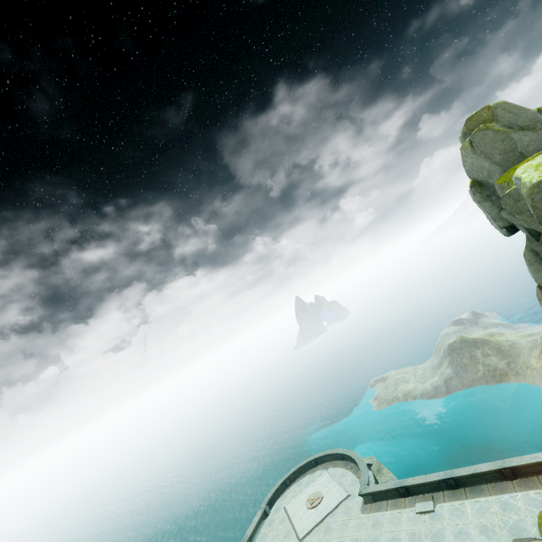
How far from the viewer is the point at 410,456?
44.2 metres

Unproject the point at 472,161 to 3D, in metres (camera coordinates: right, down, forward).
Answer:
(10.09, -5.48, 13.54)

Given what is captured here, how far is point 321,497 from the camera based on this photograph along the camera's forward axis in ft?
85.8

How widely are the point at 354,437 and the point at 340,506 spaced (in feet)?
126

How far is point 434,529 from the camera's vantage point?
17812mm

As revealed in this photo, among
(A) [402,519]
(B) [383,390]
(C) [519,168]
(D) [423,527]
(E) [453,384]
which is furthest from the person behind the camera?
(B) [383,390]

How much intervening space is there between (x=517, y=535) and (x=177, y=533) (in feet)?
315

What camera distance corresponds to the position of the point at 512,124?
1270cm

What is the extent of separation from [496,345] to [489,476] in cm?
3832

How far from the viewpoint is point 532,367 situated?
41531mm

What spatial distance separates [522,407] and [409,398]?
18.6 m

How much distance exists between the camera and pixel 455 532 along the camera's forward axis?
669 inches

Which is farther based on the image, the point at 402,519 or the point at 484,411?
the point at 484,411

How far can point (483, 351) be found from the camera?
48.5 m

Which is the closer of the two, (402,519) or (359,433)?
(402,519)

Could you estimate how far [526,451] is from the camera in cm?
3525

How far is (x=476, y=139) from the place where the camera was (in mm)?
12977

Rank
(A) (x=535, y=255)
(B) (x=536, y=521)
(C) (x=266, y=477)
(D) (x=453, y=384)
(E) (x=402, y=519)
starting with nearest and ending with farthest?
1. (A) (x=535, y=255)
2. (B) (x=536, y=521)
3. (E) (x=402, y=519)
4. (D) (x=453, y=384)
5. (C) (x=266, y=477)

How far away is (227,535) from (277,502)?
44415 millimetres

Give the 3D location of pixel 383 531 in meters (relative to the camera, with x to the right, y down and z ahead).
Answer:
(8.16, 18.93, 19.70)

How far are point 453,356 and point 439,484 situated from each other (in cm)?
3834

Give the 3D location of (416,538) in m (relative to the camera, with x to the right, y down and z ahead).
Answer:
(9.63, 17.72, 17.97)

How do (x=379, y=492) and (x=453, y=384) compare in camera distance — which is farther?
(x=453, y=384)
